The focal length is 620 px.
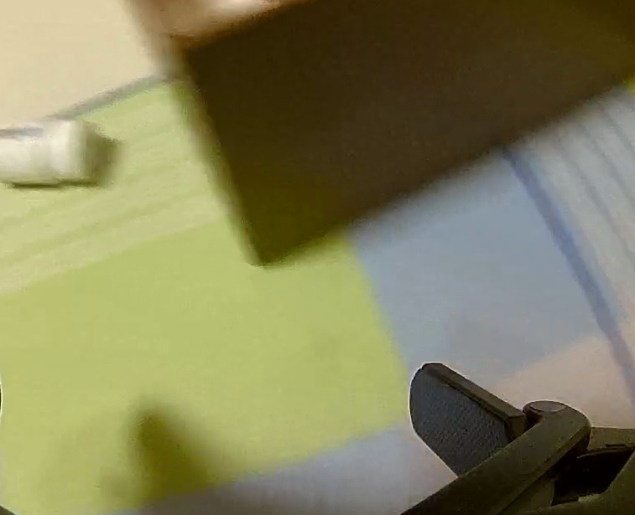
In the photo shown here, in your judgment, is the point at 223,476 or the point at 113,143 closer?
the point at 223,476

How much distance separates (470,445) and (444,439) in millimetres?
10

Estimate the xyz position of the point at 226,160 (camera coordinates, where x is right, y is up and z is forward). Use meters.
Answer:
(-0.023, 0.025, 0.158)

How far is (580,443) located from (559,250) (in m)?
0.147

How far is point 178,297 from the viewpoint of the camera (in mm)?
221

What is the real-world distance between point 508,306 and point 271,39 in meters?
0.129

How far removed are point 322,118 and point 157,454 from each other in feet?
0.396

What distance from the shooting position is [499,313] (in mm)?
211

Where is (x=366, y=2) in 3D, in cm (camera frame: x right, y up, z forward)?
(1.3, 5.7, 13.3)

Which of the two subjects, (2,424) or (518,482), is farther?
(2,424)

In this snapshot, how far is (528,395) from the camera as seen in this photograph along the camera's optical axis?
19.9cm

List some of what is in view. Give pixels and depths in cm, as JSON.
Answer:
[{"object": "cardboard box", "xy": [459, 74], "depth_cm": 17.7}]

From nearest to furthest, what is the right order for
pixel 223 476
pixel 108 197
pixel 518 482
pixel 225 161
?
1. pixel 518 482
2. pixel 225 161
3. pixel 223 476
4. pixel 108 197

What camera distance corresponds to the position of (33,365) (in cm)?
21.3

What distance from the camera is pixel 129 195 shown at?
0.240m

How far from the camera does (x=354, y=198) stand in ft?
0.695

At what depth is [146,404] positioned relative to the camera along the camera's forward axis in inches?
8.08

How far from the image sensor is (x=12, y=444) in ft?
0.657
